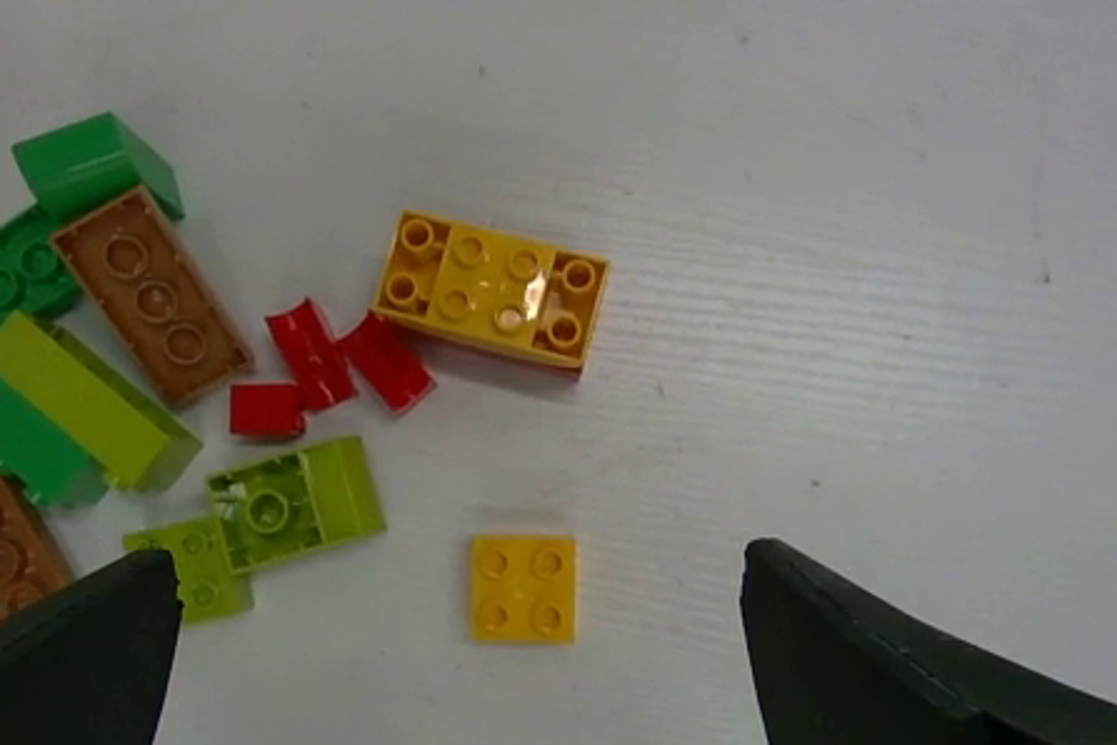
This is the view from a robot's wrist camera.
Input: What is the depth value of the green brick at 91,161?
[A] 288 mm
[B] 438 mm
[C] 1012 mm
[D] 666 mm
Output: [A] 288 mm
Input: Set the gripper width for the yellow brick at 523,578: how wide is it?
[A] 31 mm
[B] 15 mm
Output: [A] 31 mm
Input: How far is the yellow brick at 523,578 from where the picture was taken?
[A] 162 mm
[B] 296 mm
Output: [B] 296 mm
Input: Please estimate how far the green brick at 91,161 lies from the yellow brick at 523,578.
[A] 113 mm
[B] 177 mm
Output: [B] 177 mm
